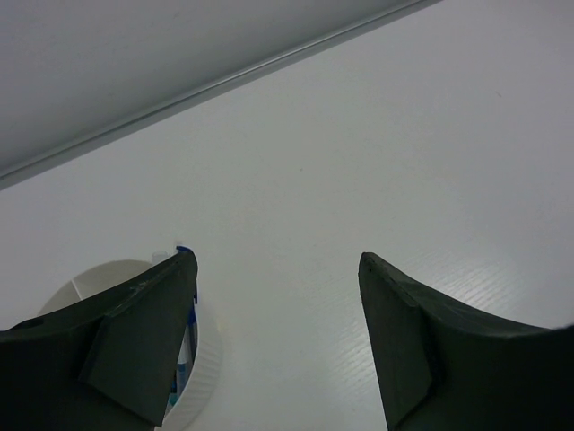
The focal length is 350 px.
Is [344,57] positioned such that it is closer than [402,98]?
No

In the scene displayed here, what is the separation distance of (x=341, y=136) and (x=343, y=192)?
0.089 meters

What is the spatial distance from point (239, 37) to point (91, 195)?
0.326m

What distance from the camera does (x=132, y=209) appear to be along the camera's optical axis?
1.446 ft

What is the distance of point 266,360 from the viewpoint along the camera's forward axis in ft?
1.121

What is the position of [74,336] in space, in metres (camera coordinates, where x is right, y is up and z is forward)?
(-0.042, -0.022, 0.067)

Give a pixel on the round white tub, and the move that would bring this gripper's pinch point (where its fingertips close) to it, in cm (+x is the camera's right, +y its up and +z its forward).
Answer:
(208, 364), offset (-6.3, -10.6, 14.8)

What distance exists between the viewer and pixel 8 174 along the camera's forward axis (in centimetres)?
51.2

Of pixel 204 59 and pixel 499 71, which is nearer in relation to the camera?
pixel 499 71

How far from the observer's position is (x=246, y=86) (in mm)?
527

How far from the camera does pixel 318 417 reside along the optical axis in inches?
12.38

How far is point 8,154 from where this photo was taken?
1.698 feet

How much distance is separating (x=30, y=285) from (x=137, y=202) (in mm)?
152

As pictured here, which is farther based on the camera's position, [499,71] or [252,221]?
[499,71]

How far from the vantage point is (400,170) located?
16.95 inches

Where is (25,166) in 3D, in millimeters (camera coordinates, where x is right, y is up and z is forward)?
(-393, 80, 516)

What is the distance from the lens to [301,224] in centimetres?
40.9

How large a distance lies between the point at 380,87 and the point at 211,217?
303mm
